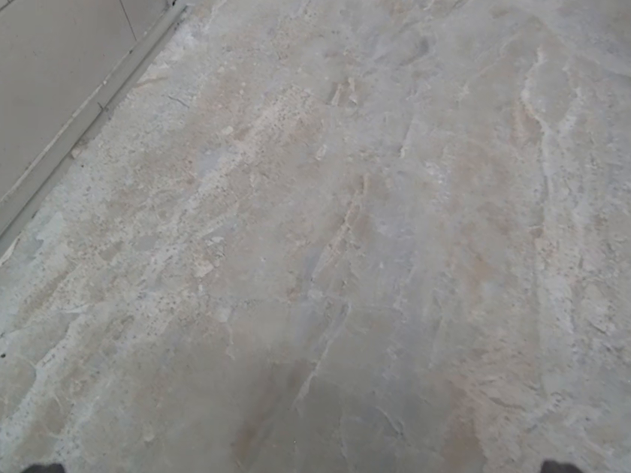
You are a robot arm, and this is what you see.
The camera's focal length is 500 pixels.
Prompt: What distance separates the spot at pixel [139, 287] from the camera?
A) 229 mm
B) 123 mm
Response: A)

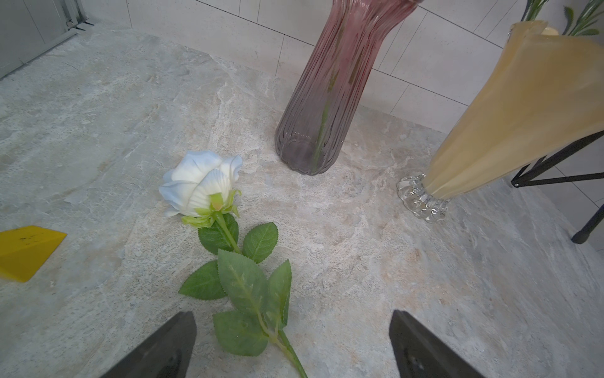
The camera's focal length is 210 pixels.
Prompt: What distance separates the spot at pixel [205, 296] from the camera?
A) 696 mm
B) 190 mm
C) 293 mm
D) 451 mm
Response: B)

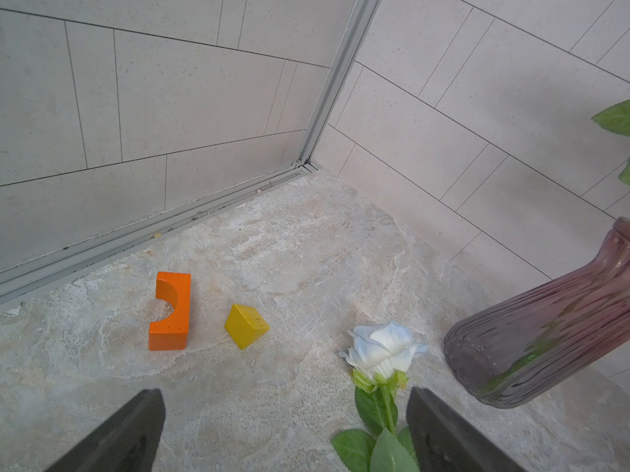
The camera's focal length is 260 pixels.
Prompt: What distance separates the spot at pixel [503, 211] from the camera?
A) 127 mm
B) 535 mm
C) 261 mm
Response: B)

